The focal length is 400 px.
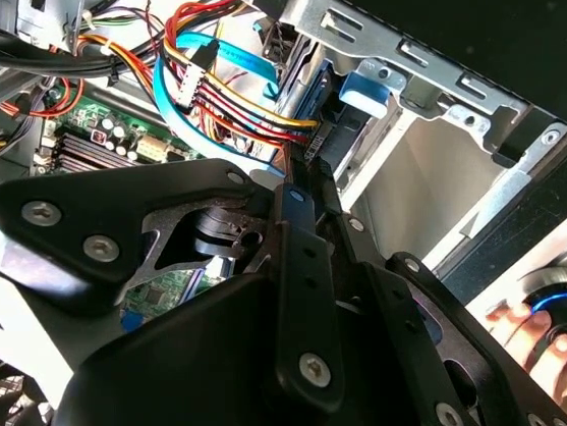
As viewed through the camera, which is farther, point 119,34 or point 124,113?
point 124,113

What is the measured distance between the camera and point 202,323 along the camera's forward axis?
0.235ft

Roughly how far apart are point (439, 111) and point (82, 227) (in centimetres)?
12.2

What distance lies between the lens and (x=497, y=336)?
1.333 feet

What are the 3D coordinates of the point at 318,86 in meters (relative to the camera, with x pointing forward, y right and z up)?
(0.148, 0.013, 0.047)

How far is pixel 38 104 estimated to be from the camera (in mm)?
278

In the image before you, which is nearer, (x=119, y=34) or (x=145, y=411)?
(x=145, y=411)

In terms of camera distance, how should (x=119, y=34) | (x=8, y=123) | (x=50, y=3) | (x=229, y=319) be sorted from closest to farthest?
1. (x=229, y=319)
2. (x=50, y=3)
3. (x=119, y=34)
4. (x=8, y=123)

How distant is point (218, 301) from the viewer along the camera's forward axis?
0.078m

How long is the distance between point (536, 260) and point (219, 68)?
34.1cm

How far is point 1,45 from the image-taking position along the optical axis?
186 mm

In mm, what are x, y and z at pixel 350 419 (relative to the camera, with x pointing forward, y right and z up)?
(68, 11, -34)

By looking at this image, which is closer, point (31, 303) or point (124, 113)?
point (31, 303)

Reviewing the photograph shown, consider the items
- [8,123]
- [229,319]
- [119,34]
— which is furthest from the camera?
[8,123]

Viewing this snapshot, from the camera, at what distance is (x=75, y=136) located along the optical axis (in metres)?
0.310

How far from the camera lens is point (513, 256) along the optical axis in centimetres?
15.8

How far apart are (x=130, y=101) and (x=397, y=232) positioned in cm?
21.9

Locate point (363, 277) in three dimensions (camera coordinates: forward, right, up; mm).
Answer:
(100, 20, -16)

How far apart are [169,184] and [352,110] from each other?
80mm

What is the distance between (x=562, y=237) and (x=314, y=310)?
15.24 inches

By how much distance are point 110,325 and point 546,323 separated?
41.7 centimetres

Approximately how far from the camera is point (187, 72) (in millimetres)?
138

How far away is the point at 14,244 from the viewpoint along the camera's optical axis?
6.4cm
